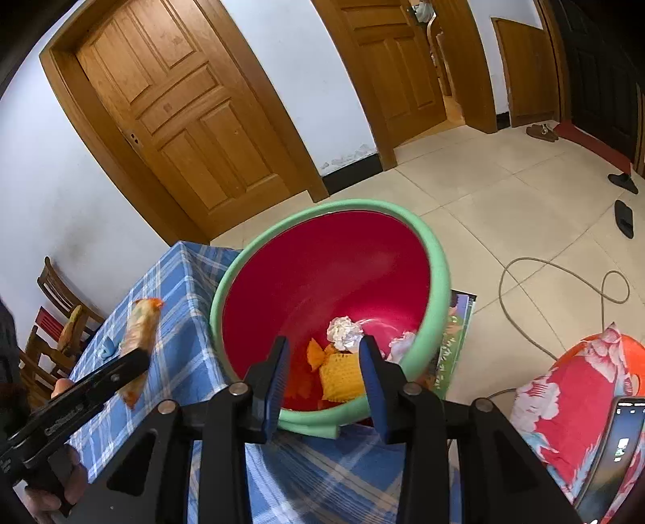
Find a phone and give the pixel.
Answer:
(621, 439)

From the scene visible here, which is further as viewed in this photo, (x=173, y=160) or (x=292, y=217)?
(x=173, y=160)

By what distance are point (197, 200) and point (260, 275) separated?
1384 millimetres

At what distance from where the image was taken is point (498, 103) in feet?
3.396

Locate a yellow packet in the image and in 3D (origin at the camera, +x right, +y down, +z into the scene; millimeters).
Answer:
[339, 377], at (23, 141, 339)

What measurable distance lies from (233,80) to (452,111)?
66.71 inches

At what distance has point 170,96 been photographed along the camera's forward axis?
2.893 feet

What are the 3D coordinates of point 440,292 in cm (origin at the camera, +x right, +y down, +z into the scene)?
(8.3, 0.9, 16.2)

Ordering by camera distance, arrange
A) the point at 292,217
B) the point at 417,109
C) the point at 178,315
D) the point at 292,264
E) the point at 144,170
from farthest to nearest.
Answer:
1. the point at 417,109
2. the point at 144,170
3. the point at 292,264
4. the point at 292,217
5. the point at 178,315

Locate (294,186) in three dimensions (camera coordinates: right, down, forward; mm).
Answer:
(-183, -588, 1463)

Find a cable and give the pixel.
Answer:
(567, 270)

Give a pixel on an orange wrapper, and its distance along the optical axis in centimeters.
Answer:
(317, 353), 40.6 centimeters

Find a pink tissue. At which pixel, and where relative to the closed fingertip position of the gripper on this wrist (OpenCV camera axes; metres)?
[401, 343], offset (0.122, 0.063, 0.239)

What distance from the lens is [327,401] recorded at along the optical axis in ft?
1.092

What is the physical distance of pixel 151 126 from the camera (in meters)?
0.962

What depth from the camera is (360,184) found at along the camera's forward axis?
4.280ft

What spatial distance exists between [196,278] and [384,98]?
157.4cm

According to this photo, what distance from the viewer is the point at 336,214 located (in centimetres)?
29.1

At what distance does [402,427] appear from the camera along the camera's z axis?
0.063 m

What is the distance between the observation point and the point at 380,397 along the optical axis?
80 millimetres

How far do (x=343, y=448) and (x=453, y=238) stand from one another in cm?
87.3

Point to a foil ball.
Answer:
(343, 333)

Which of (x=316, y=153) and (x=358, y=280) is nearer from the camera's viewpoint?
(x=358, y=280)
